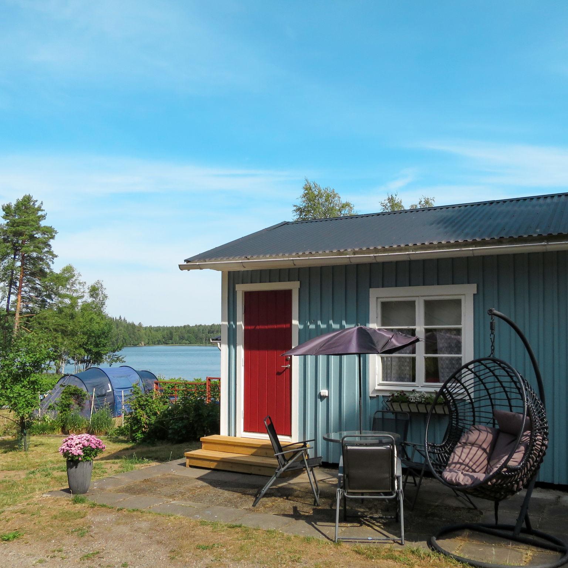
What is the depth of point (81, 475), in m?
6.008
